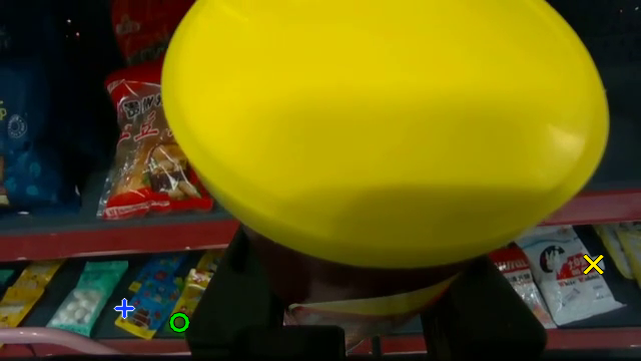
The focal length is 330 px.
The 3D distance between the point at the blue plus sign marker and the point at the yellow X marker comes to 1064 millimetres.
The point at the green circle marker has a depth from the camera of 723 millimetres.
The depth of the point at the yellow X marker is 670 millimetres.
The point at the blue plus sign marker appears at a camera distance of 786 millimetres.
